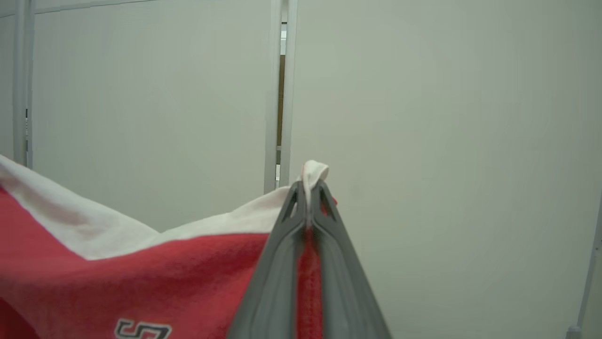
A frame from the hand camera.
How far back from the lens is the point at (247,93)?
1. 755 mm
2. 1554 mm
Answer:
1
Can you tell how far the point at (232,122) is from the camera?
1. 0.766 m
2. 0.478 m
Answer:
1
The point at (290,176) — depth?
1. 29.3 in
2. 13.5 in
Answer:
1
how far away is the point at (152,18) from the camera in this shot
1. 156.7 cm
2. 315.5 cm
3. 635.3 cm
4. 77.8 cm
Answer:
4
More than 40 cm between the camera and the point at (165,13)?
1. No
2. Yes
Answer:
2
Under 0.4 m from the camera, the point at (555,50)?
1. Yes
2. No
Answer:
2
